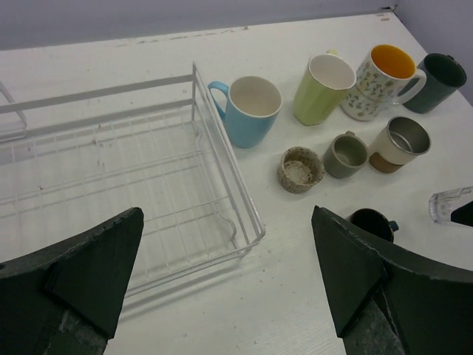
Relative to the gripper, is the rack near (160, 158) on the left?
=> yes
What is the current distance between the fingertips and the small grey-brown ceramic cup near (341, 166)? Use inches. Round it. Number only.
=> 14
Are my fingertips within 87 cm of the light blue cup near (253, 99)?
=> yes
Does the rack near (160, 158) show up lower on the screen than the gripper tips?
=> no
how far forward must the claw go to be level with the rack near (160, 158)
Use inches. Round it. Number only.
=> 10
